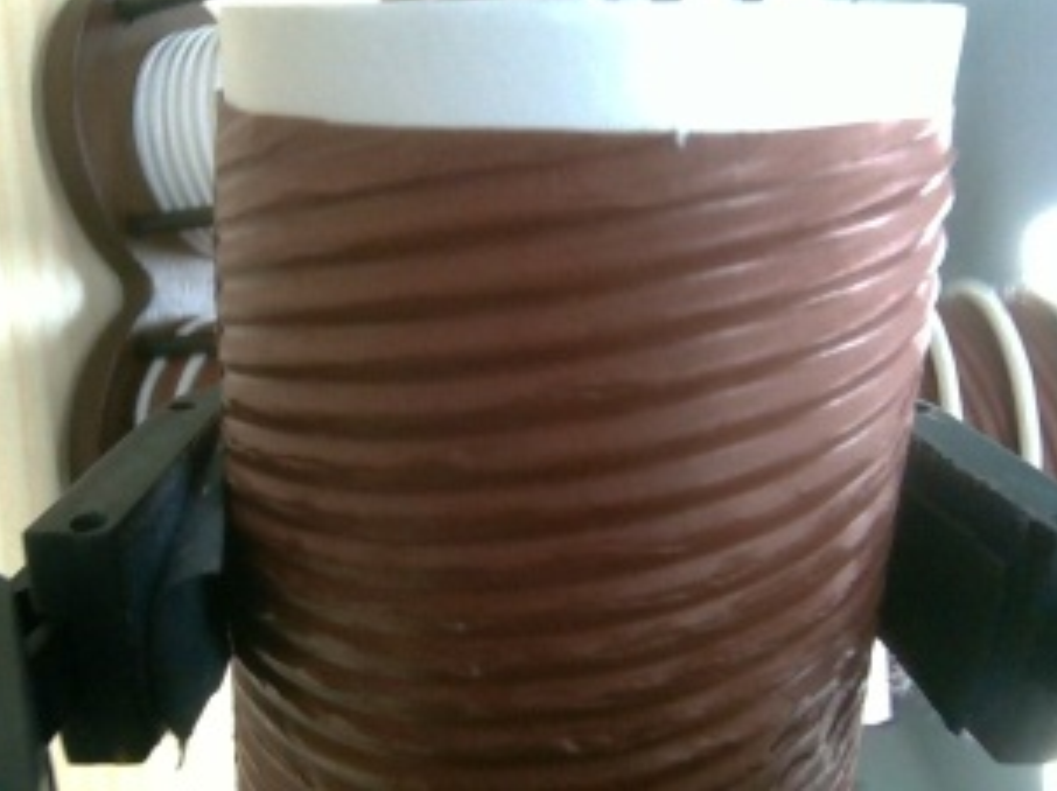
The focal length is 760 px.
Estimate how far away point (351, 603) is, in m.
0.06
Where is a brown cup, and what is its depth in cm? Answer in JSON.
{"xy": [586, 425], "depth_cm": 5.6}
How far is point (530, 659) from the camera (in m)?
0.06
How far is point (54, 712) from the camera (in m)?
0.06
